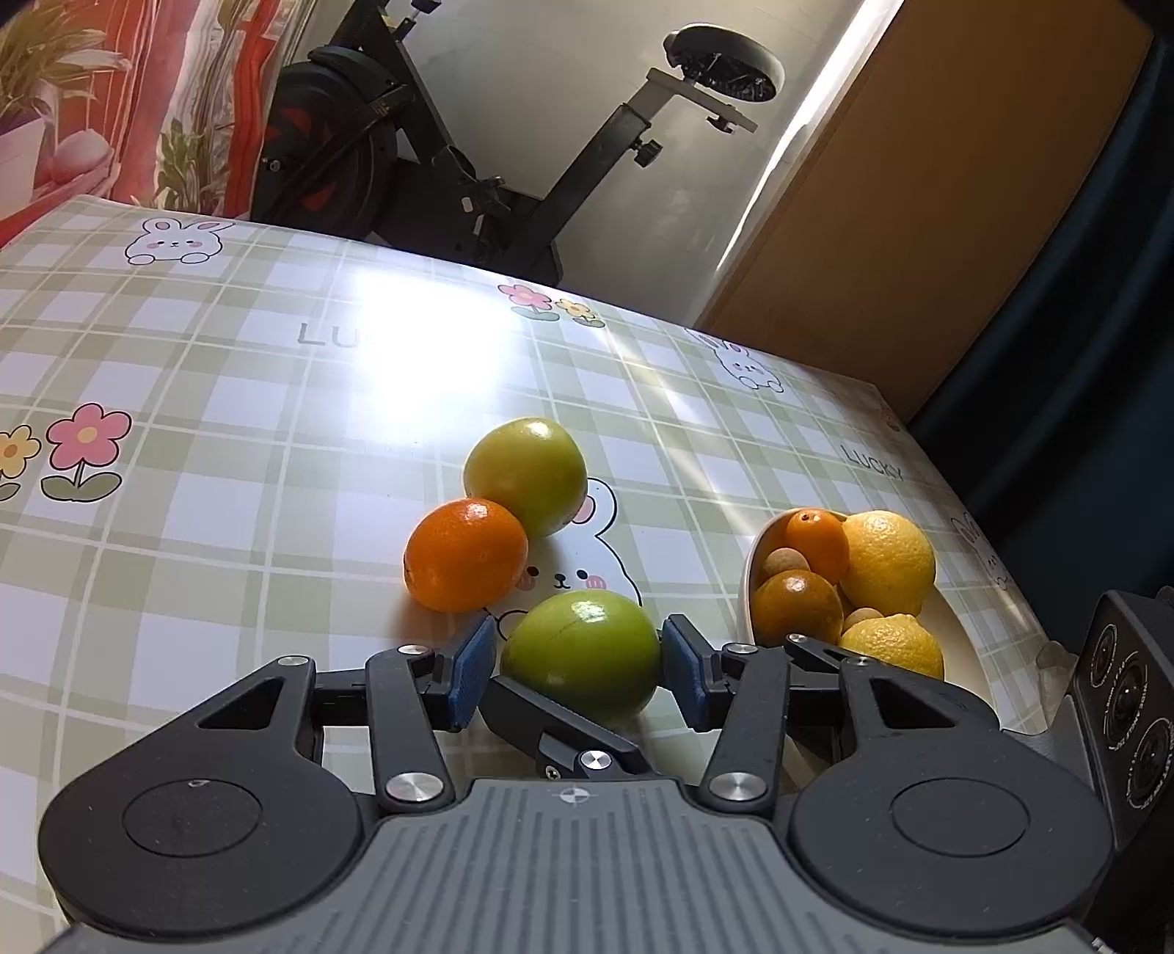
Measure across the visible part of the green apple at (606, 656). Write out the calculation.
Actual size: about 4.0 cm
Edges: (525, 615), (657, 683)
Apparent size = sqrt((657 - 525)^2 + (683 - 615)^2) = 148 px
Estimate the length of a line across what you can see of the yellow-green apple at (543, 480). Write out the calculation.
Actual size: about 4.4 cm
Edges: (481, 438), (580, 506)
Apparent size = sqrt((580 - 481)^2 + (506 - 438)^2) = 120 px
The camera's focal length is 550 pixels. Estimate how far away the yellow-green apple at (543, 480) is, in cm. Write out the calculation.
Distance from the camera = focal length * actual size / apparent size = 550 * 4.4 / 120 = 20.2 cm
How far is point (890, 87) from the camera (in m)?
0.40
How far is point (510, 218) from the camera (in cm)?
91.0
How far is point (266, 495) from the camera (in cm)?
18.1
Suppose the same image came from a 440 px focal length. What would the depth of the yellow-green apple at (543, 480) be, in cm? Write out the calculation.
Distance from the camera = focal length * actual size / apparent size = 440 * 4.4 / 120 = 16.1 cm
